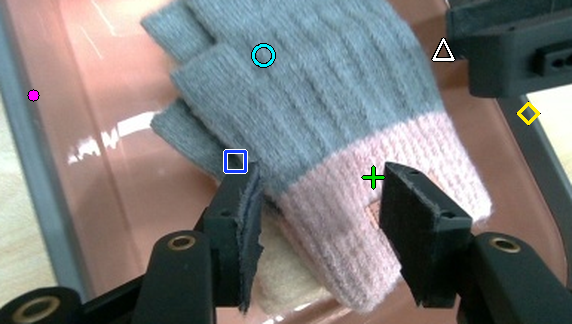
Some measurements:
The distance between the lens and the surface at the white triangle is 17.9 cm.
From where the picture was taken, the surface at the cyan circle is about 13.6 cm away.
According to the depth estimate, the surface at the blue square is 12.9 cm from the camera.
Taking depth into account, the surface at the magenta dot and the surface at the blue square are 6.6 cm apart.
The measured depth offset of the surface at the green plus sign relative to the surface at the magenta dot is 3.2 cm.
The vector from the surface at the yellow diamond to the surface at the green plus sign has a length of 9.0 cm.
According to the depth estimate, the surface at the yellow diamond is 15.0 cm from the camera.
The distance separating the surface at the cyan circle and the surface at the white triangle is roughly 10.8 cm.
